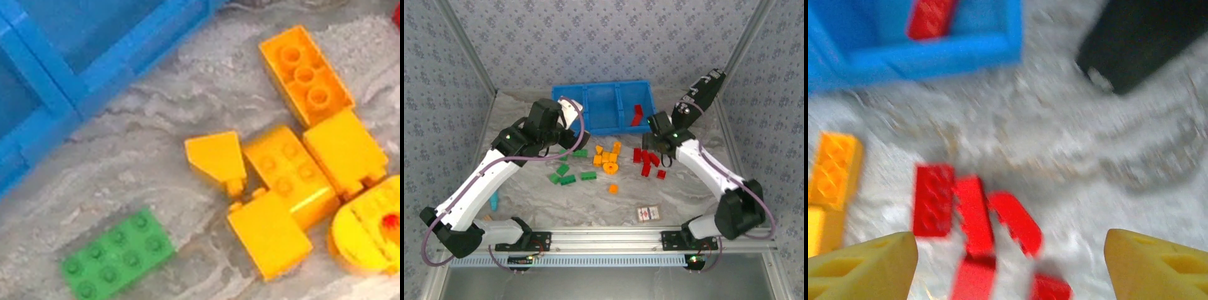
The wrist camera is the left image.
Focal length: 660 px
Q1. How far should the jaws open to grab the green legos seen at 120,257? Report lengths in centimetres. Reply in plain English.
A1. To fit around the green legos seen at 120,257, the fingers should spread 3.4 centimeters.

Q2. In the real world, how long is the green legos seen at 120,257? Report lengths in centimetres. Reply in plain English.
A2. Tip to tip, the green legos seen at 120,257 measures about 6.5 centimeters.

